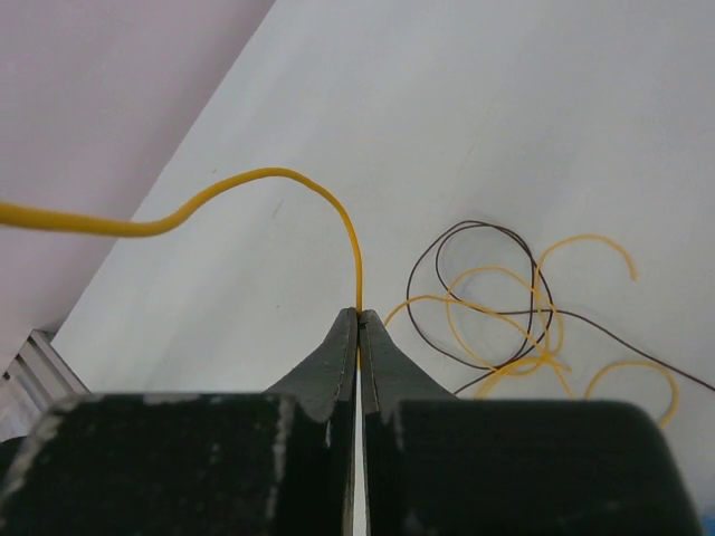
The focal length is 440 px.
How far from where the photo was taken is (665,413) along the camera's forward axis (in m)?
0.300

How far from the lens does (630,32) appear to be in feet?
1.360

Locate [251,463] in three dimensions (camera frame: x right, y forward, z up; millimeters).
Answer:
(-8, 31, -14)

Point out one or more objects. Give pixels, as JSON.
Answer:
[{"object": "yellow strand", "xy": [269, 170]}]

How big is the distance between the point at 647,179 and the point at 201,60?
62.5 cm

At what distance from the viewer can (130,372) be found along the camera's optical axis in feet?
1.731

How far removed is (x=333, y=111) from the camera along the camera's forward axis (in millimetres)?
543

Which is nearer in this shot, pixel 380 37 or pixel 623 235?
pixel 623 235

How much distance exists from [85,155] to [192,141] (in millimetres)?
143

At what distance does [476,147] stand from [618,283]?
18.6 centimetres

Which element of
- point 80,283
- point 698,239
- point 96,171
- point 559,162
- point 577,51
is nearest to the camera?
point 698,239

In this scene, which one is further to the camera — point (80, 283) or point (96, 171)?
point (80, 283)

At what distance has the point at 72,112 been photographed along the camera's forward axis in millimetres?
565

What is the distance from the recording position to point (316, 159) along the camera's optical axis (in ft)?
1.721

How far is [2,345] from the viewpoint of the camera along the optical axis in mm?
612

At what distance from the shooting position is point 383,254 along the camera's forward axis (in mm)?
439

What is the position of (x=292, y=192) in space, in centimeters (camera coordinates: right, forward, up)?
(-8.4, 52.2, 9.3)

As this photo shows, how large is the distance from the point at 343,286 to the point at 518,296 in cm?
17.0
